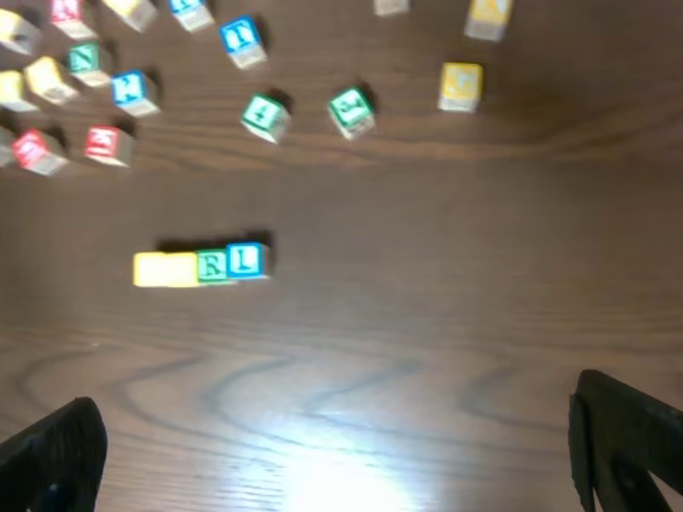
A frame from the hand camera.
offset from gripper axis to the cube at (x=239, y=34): Left 8.1 cm / up 7.9 cm.
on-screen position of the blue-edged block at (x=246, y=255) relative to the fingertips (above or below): Above.
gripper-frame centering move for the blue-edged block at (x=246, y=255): Left 7.0 cm / down 10.1 cm.
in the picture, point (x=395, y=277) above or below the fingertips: Above.
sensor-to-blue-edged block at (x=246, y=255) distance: 41.1 cm.
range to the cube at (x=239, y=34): 43.1 cm.
